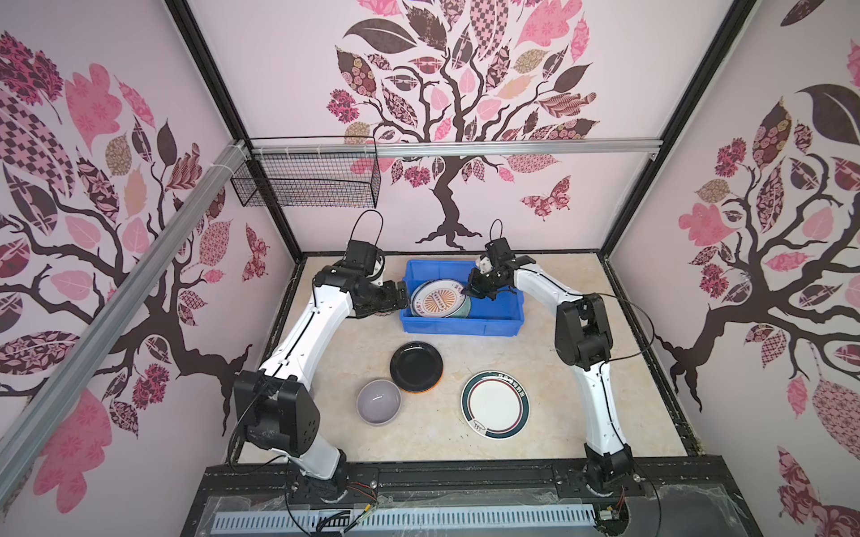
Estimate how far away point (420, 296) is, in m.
1.065
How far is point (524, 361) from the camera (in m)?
0.957
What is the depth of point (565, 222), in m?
1.189
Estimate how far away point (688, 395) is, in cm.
88.7
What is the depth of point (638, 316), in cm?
110.3
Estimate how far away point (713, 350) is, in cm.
80.7
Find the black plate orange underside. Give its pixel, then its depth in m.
(416, 366), 0.929 m
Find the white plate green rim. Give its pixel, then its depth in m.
(495, 404), 0.869 m
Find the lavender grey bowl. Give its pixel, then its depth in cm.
(379, 401), 86.9 cm
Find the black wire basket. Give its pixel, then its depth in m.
(267, 180), 0.991 m
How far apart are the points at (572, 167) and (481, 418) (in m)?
0.805
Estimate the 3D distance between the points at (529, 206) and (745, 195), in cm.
56.3
